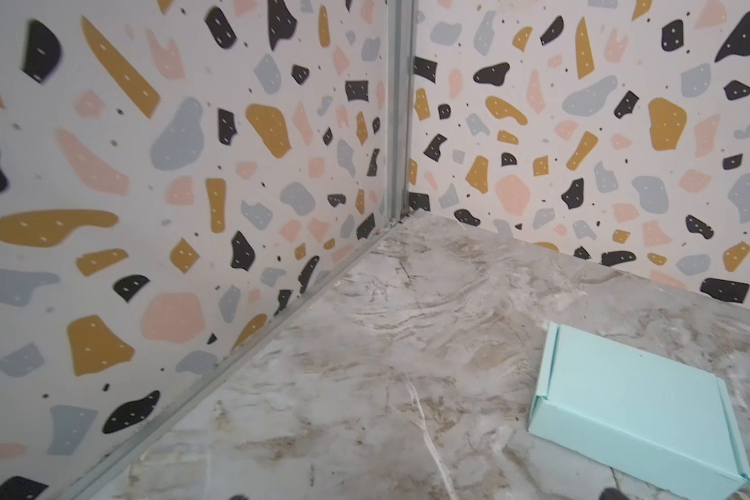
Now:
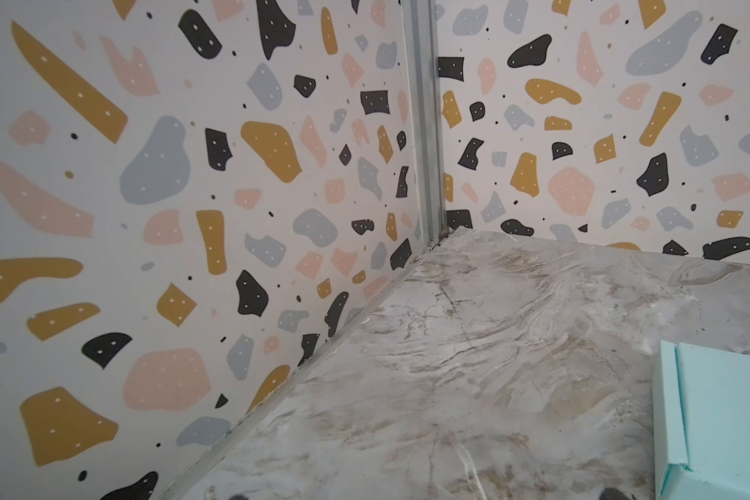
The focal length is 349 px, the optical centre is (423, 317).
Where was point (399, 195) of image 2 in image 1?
[369, 174]
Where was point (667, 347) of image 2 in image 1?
[553, 327]
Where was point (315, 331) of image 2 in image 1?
[289, 287]
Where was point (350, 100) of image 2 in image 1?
[336, 88]
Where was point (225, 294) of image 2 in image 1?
[222, 250]
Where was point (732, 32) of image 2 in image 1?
[635, 98]
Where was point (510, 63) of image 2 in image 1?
[475, 78]
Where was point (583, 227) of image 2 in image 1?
[519, 226]
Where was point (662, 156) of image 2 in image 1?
[581, 180]
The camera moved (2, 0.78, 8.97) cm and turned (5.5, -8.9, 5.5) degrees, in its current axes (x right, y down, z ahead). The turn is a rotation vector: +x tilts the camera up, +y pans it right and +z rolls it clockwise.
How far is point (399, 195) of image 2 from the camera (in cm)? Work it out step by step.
Match in image 1: (369, 174)
Lens distortion: small, but non-square pixels can throw off triangulation
Depth ≈ 49.8 cm
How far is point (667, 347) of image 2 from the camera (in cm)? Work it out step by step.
Match in image 1: (553, 327)
Lens distortion: small
With the camera's turn undone = (553, 327) rotated by (-5.5, 8.9, -5.5) degrees = (622, 346)
Disparity in x = 622 − 667 = -45 px
Pixels from centre = 622 − 423 = 199 px
Depth = (focal length × move right − pixels from centre × move ahead) / disparity = (349 × 2 − 199 × 8.97) / (-45) = (698 − 1785.03) / (-45) = -1087.03 / (-45) = 24.2 cm
